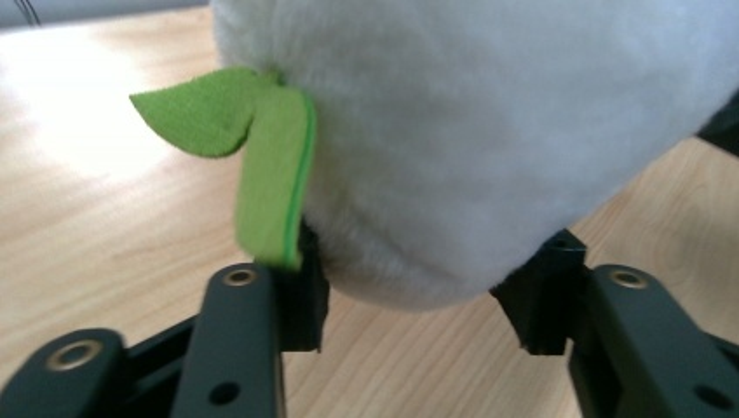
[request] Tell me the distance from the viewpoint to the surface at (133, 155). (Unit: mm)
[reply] About 231 millimetres
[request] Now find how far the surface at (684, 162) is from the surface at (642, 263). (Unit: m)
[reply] About 0.192 metres
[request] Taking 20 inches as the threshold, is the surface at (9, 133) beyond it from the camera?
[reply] No
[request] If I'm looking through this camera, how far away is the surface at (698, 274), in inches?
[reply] About 10.5 inches
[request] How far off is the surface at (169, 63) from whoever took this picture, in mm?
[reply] About 306 millimetres
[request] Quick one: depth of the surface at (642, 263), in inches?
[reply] About 10.3 inches
